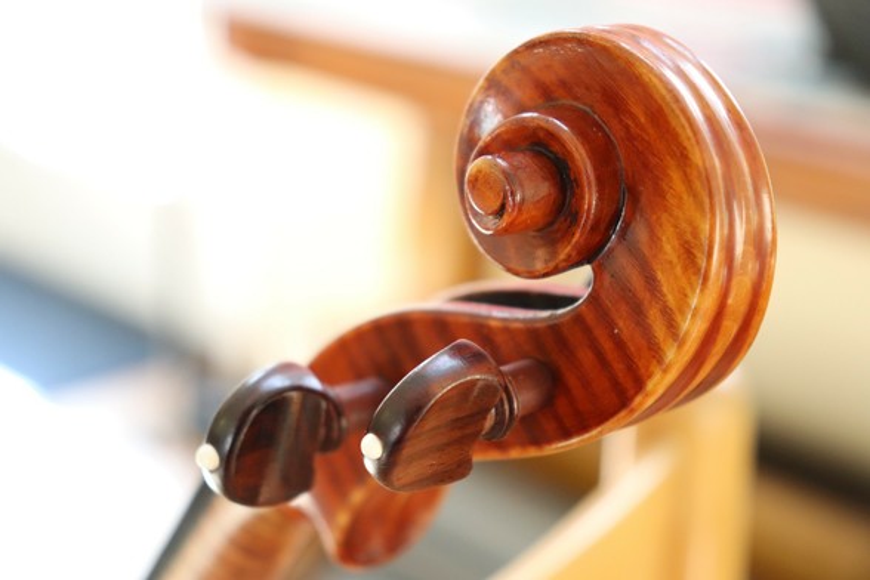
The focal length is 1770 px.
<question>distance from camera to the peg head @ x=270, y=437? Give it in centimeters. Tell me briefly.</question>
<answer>It's 26.8 cm away.</answer>
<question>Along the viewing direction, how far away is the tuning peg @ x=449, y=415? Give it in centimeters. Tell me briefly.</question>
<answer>The camera is 24.0 cm from the tuning peg @ x=449, y=415.</answer>
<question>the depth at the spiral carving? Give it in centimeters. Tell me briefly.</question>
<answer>About 24.7 cm.</answer>
